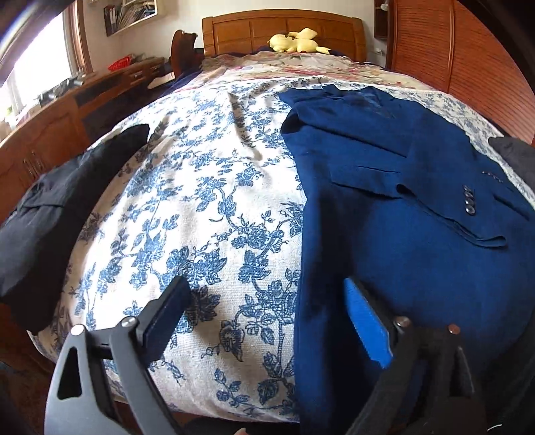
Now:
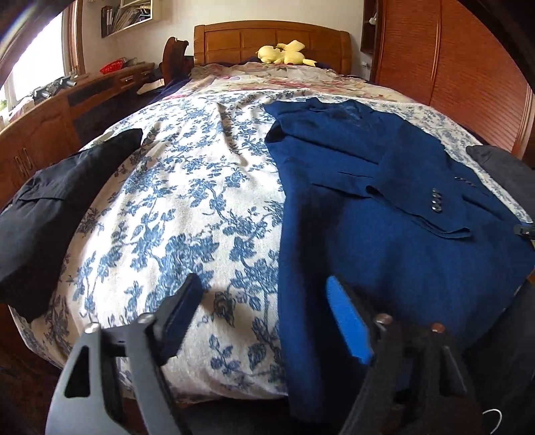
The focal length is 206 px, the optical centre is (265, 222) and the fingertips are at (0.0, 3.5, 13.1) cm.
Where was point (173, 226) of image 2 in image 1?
[176, 235]
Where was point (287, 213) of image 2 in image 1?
[306, 216]
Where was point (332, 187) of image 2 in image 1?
[356, 187]
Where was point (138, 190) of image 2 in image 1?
[141, 191]
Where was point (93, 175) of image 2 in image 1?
[95, 177]
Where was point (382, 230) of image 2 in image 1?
[413, 239]
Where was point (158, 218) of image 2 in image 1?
[160, 225]
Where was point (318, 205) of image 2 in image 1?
[341, 208]
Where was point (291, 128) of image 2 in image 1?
[309, 117]
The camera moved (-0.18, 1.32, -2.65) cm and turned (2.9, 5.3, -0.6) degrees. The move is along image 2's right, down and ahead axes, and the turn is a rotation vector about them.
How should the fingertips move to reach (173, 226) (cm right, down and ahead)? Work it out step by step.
Match in image 1: (176, 235)
Lens distortion: small
With the camera's turn undone = (176, 235) rotated by (-2.9, -5.3, 0.6) degrees = (152, 245)
Shift in x = 152 − 173 = -21 px
Pixels from centre = 152 − 265 = -113 px
Depth = (focal length × move right − pixels from centre × move ahead) ÷ shift = (206 × (-0.18) − (-113) × (-2.65)) ÷ (-21) = (-37.08 − 299.45) ÷ (-21) = -336.53 ÷ (-21) = 16.0 cm
Right of the camera ≈ -7.7 cm
Down from the camera ≈ 0.3 cm
Offset = (right, down, depth) − fingertips = (-7.7, 0.3, 16.0) − (0.0, 3.5, 13.1) = (-7.7, -3.2, 2.9) cm
Between the fingers? no
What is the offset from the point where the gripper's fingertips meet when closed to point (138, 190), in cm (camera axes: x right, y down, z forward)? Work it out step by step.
Match in image 1: (141, 191)
Lens distortion: too large to triangulate
Depth by eye ≈ 21.4 cm
Right of the camera ≈ -15.5 cm
Down from the camera ≈ -3.9 cm
Offset = (right, down, depth) − fingertips = (-15.5, -3.9, 21.4) − (0.0, 3.5, 13.1) = (-15.5, -7.4, 8.3) cm
Between the fingers? no
